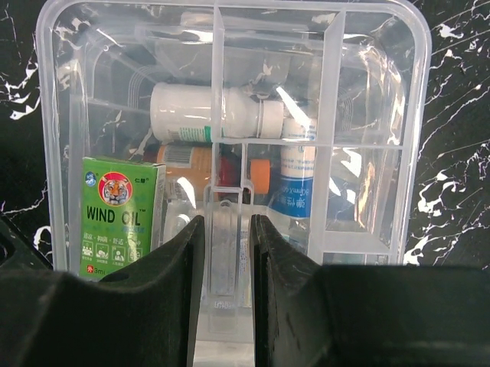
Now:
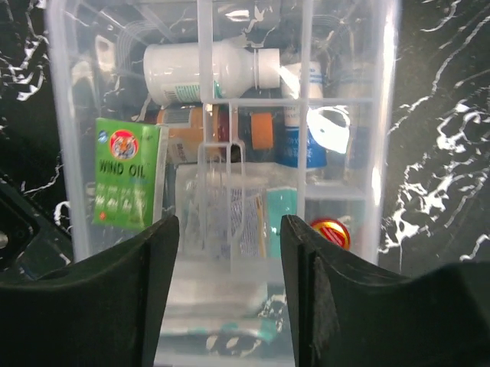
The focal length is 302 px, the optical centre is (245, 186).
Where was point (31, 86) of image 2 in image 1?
[27, 107]
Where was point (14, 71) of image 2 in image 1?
[9, 89]
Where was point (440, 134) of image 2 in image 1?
[421, 199]
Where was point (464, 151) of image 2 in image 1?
[440, 216]
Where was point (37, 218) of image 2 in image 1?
[13, 240]
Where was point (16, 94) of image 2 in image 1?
[10, 112]
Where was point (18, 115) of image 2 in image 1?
[9, 134]
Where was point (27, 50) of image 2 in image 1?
[27, 70]
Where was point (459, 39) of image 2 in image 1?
[444, 116]
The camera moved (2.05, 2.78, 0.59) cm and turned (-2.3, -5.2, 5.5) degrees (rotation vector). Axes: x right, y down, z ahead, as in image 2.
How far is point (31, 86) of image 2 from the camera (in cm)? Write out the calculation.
In image 1: (27, 107)
Lens distortion: small
Corrected for the turn = (27, 107) rotated by (2.3, 5.2, -5.5) degrees = (58, 118)
Shift in y = 118 - 86 = 32 px
Pixels from centre = 118 - 186 = -68 px
Depth = (focal length · move down - pixels from centre · move ahead) / shift = (302 · 2.78 - (-68) · 0.59) / 32 = (839.56 - (-40.12)) / 32 = 879.68 / 32 = 27.5 cm
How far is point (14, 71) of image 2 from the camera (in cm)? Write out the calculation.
In image 1: (9, 89)
Lens distortion: small
Corrected for the turn = (9, 89) rotated by (2.3, 5.2, -5.5) degrees = (40, 103)
Shift in y = 103 - 71 = 32 px
Pixels from centre = 103 - 186 = -83 px
Depth = (focal length · move down - pixels from centre · move ahead) / shift = (302 · 2.78 - (-83) · 0.59) / 32 = (839.56 - (-48.97)) / 32 = 888.53 / 32 = 27.8 cm
